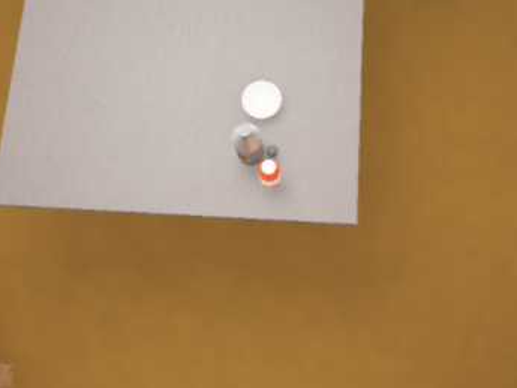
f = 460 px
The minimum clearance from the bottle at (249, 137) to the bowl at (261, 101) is 5.3 cm.
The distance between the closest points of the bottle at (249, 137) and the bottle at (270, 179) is 2.5 cm.
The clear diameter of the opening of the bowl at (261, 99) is 9.1 cm.
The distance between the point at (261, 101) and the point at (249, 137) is 21.2 cm.
